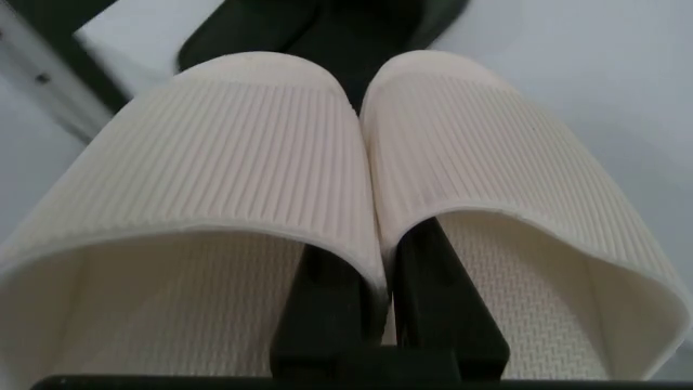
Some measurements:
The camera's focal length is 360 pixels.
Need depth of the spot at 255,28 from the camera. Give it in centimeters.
37.1 cm.
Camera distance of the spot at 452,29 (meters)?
0.415 m.
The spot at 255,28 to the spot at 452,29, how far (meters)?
0.226 m.
